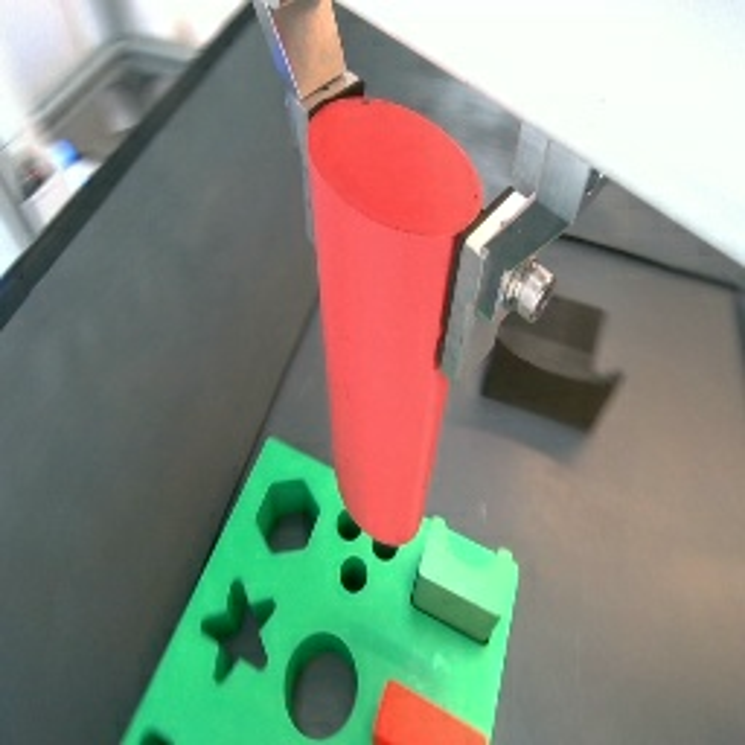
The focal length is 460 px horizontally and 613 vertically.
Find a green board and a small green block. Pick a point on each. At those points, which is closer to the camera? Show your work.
Green board: pixel (344, 595), depth ≈ 35.0 cm
Small green block: pixel (458, 580), depth ≈ 30.6 cm
Depths: 30.6 < 35.0
Answer: small green block
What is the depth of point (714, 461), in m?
0.457
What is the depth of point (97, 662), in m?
0.334
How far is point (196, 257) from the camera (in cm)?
44.2
